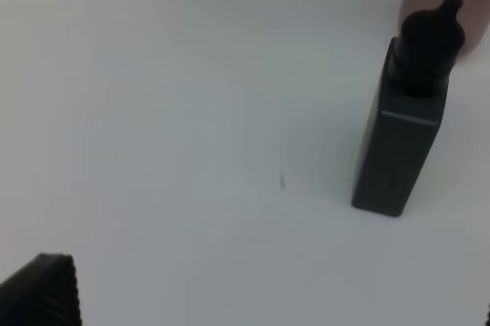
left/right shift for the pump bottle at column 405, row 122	Right by 68 millimetres
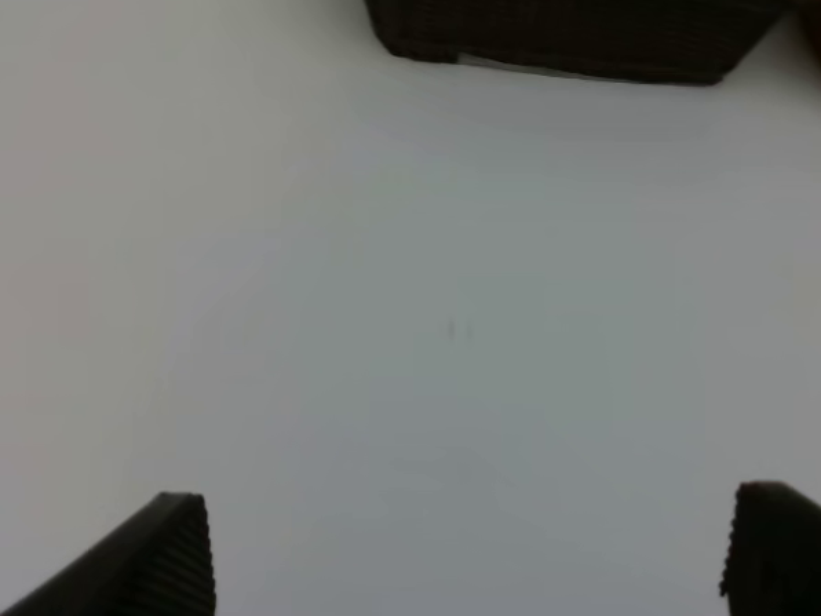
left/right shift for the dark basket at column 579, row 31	Right by 77 millimetres
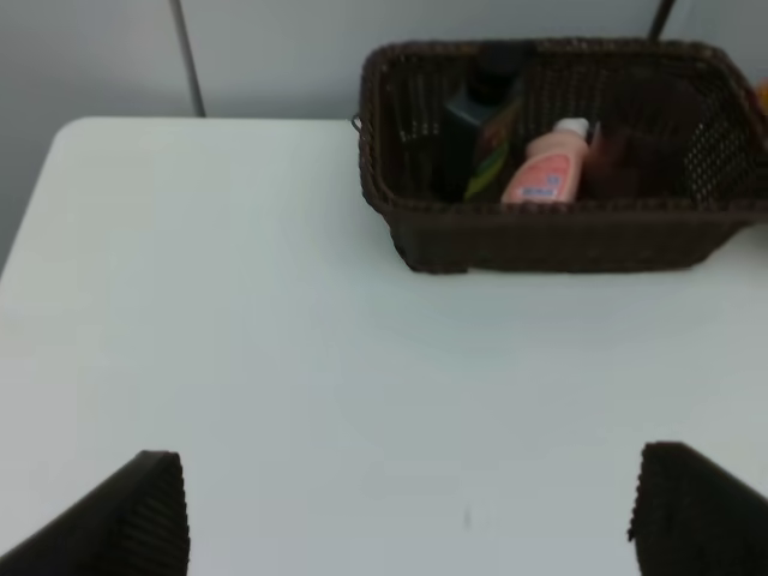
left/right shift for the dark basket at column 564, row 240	Right by 120 millimetres
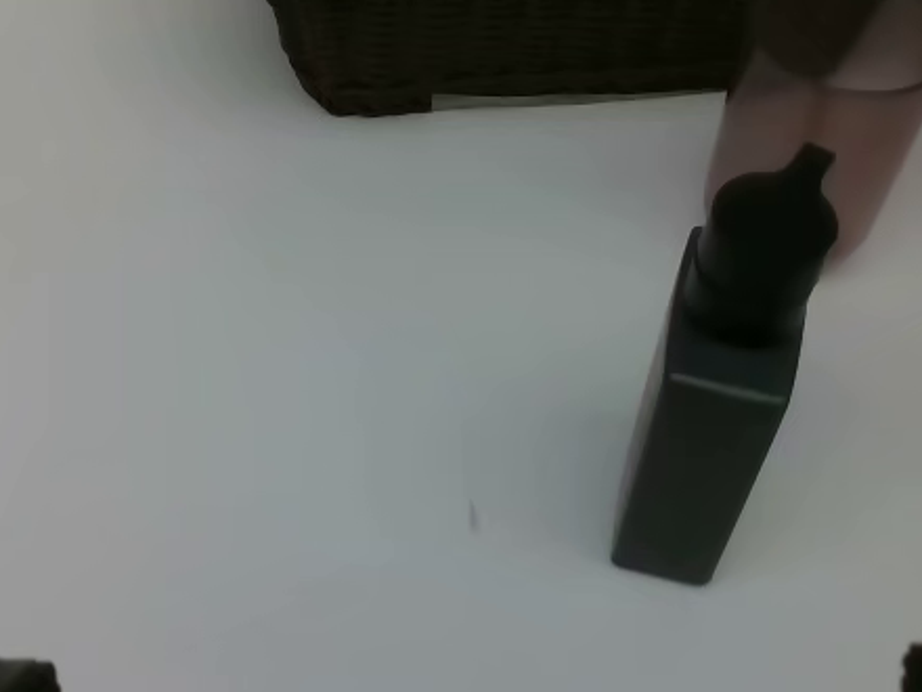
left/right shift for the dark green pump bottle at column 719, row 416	Right by 69 millimetres
